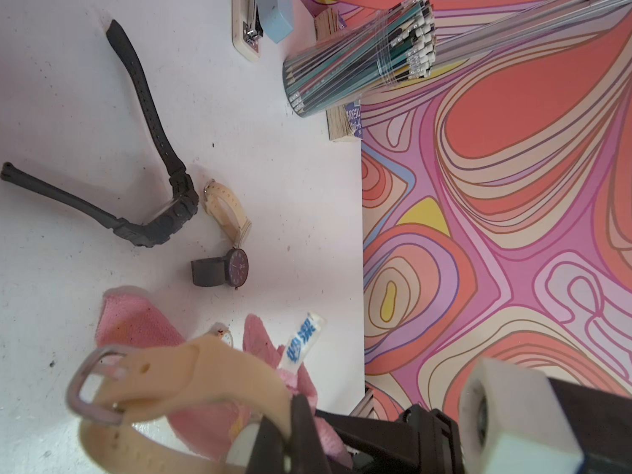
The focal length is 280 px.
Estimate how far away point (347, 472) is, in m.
0.14
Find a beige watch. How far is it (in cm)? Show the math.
Position in the image: (217, 195)
Endpoints: (206, 185), (246, 235)
Size in the image = sqrt((246 - 206)^2 + (235 - 185)^2) = 64 px
Actual size ≈ 6.5 cm
Depth = focal length * actual size / size in the image = 280 * 6.5 / 64 = 28.4 cm
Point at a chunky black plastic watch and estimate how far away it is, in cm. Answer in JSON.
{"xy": [150, 234], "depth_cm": 20.4}
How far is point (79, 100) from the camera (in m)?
0.20
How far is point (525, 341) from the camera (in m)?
0.54
